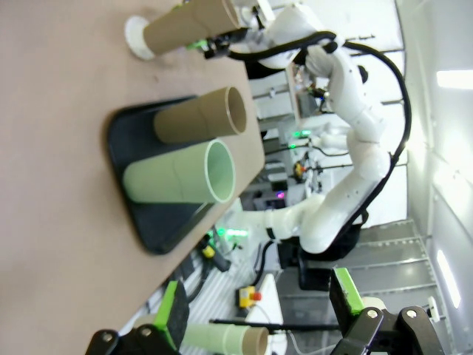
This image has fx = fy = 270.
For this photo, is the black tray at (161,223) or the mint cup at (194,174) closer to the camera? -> The mint cup
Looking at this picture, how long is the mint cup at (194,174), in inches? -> 6.7 inches
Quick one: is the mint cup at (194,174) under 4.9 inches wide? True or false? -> True
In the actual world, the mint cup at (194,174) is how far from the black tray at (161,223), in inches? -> 7.4 inches
